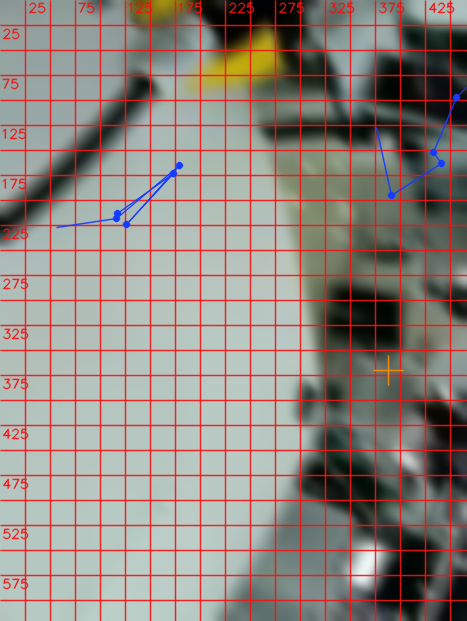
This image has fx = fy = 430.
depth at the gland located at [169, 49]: 4.0 inches
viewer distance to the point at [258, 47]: 5.5 inches
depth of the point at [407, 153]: 193.8 inches
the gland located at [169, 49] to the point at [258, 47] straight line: 2.0 inches
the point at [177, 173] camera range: 18.1 inches
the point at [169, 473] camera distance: 21.2 inches
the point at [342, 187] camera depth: 152.7 inches
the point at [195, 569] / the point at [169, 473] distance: 11.5 inches
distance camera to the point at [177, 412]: 20.8 inches
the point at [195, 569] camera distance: 26.8 inches
